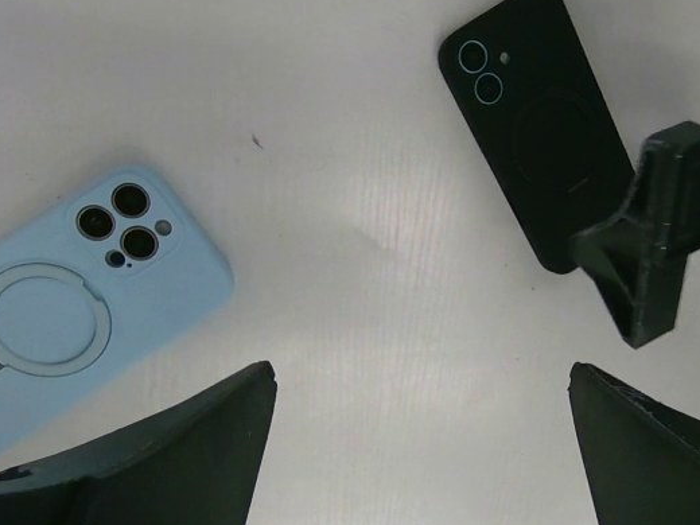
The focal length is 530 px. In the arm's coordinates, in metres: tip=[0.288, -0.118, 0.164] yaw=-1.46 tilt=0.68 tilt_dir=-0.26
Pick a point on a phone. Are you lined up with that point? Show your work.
Phone: at (115, 271)
Going straight down, the gripper lands at: (348, 275)
Gap right in the image ≈ -0.113 m
Gap up in the image ≈ 0.011 m
Image right, in the arm's axes = (cos(yaw), sin(yaw)) = (cos(-1.46), sin(-1.46)) = (0.111, -0.994)
Image up, in the arm's axes = (-sin(yaw), cos(yaw)) = (0.994, 0.111)
Move = gap right × image right + gap up × image up = -0.113 × (0.111, -0.994) + 0.011 × (0.994, 0.111) = (-0.002, 0.114) m
New position = tip + move = (0.288, -0.118) + (-0.002, 0.114) = (0.286, -0.004) m
Length of the move = √((-0.002)² + 0.114²) = 0.114 m
Lined up (within 0.02 m)? 0.114 ≥ 0.02, so no
